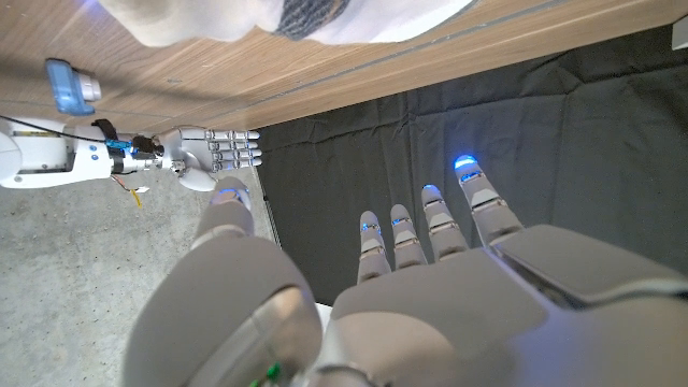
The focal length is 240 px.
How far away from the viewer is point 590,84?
0.570 meters

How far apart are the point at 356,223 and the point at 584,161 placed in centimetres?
71.7

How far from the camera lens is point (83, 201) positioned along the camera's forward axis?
2.314ft

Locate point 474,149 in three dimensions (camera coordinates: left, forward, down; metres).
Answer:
(-0.394, 0.724, -0.155)

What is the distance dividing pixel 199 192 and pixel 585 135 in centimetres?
130.2

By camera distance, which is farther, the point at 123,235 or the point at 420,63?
the point at 123,235

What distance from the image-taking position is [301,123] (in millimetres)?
1009

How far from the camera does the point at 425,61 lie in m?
0.495

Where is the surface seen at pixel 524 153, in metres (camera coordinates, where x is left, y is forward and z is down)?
(-0.501, 0.666, -0.134)

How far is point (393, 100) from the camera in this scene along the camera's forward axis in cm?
79.5

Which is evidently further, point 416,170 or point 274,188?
point 274,188

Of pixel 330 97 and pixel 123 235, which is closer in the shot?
pixel 330 97

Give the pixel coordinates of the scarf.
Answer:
(270,20)

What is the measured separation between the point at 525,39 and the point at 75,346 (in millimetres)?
1303

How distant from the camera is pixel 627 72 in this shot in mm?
538

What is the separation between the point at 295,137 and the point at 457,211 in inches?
28.07

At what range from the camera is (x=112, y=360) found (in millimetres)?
743

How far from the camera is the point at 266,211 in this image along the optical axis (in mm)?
1306
